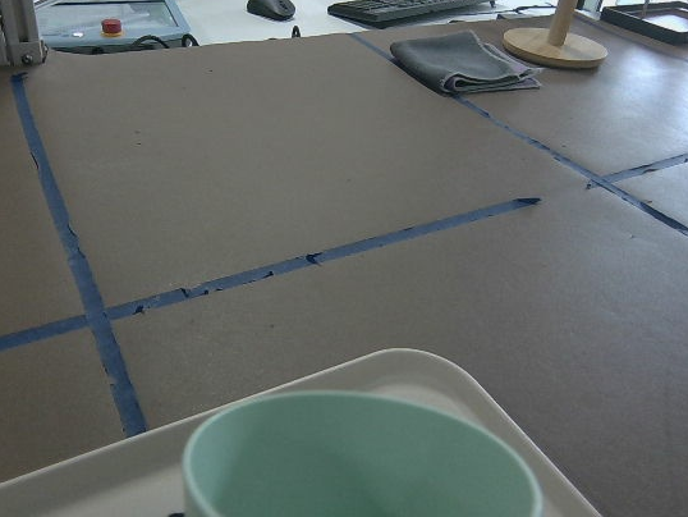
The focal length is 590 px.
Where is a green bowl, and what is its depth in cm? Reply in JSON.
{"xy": [325, 453], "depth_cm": 19.3}
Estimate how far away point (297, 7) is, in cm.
123.7
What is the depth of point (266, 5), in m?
1.152
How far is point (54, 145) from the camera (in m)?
0.461
